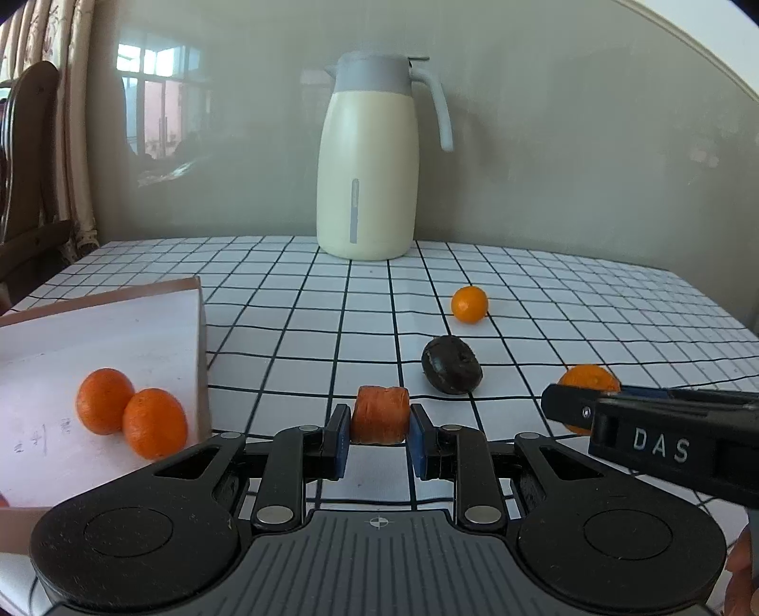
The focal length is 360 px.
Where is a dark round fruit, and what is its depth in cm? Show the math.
Pixel: (451, 368)
Edge pixels: (435, 338), (464, 393)
Size in the image = √((464 − 435)² + (393 − 338)²) = 62 px
True size ≈ 4.1 cm
Depth = focal length × true size ÷ size in the image = 360 × 4.1 ÷ 62 = 23.8 cm
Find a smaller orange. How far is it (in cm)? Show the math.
Pixel: (470, 300)
Edge pixels: (469, 285), (469, 323)
Size in the image = 323 − 285 = 38 px
True size ≈ 3.4 cm
Depth = focal length × true size ÷ size in the image = 360 × 3.4 ÷ 38 = 32.2 cm
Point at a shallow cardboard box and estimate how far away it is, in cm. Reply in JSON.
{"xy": [146, 332], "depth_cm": 26.0}
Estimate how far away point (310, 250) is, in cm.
47.4
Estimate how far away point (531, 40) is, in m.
0.400
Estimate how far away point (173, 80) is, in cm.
42.0
